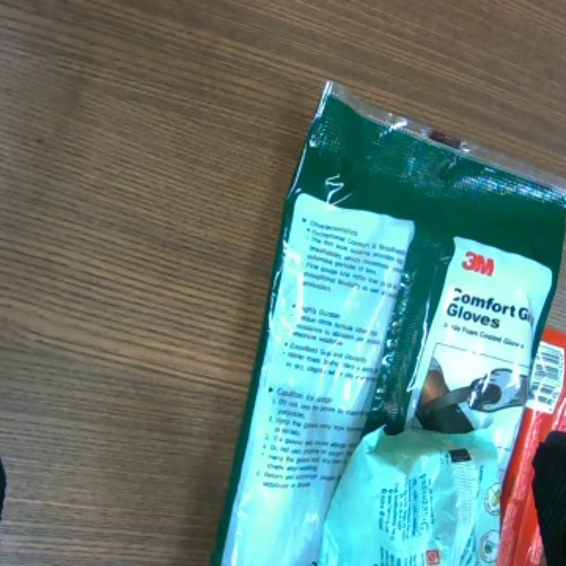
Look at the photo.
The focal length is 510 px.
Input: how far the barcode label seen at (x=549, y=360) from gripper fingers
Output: 19.4 centimetres
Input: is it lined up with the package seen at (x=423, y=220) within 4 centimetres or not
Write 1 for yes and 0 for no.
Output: 0
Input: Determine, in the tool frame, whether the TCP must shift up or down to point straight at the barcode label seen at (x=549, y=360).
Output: down
